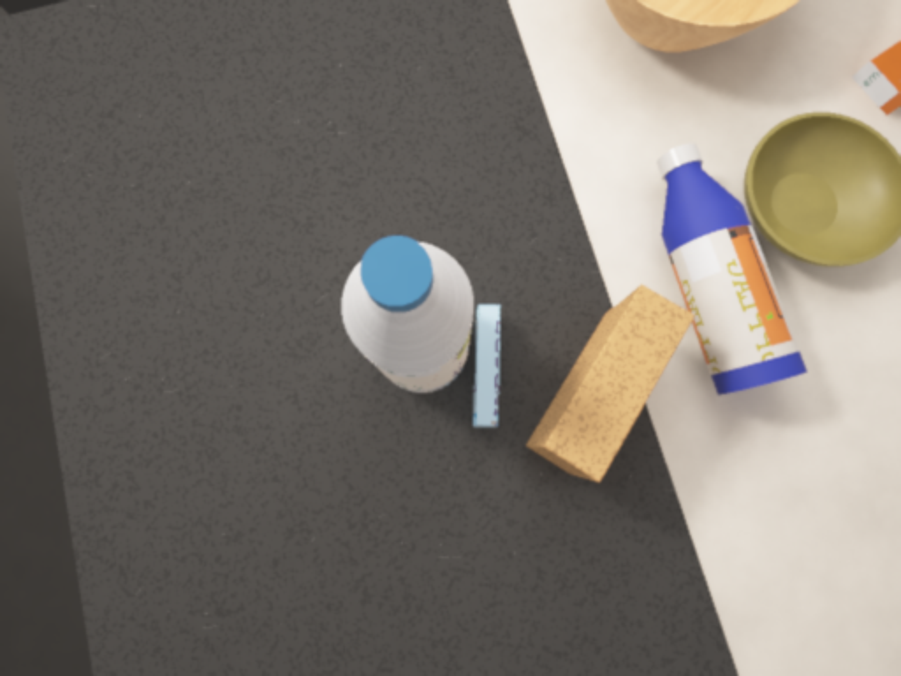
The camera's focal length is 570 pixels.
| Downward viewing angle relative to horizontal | 80° |
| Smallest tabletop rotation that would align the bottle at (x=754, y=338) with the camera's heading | 13° |
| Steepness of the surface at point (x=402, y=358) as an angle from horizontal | 62° |
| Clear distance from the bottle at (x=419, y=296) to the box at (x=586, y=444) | 6.9cm |
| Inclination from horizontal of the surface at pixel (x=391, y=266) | 0° |
